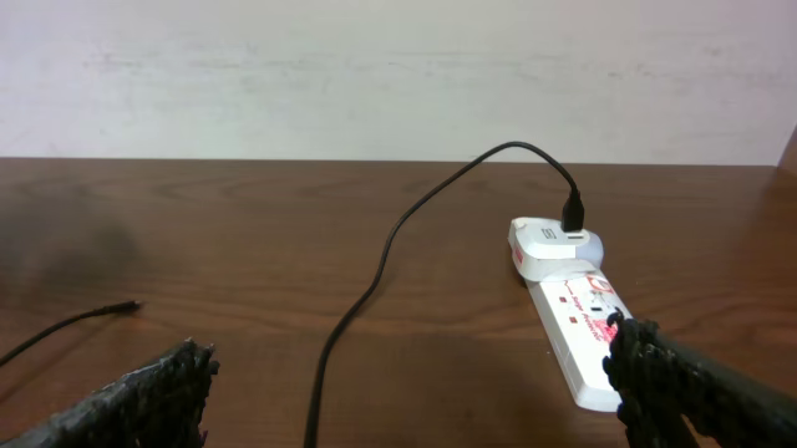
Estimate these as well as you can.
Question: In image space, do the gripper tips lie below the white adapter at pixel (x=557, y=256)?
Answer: yes

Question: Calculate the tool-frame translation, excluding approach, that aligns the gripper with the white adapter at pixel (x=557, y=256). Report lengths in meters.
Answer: right: 0.128; down: 0.088

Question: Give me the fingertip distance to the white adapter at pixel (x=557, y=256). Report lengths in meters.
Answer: 0.262

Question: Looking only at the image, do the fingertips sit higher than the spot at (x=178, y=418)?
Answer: yes

